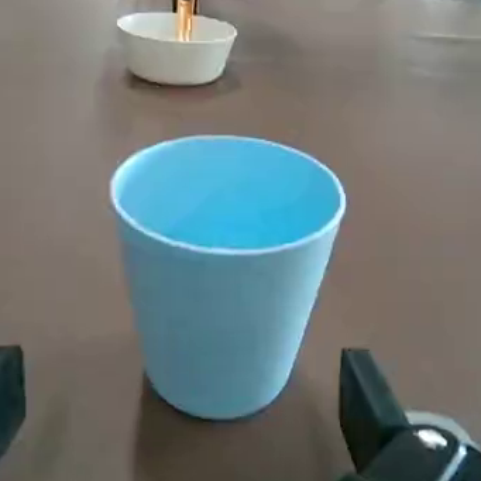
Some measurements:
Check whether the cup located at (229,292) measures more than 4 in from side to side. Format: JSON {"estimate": false}
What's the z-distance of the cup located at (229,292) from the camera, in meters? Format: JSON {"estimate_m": 0.156}
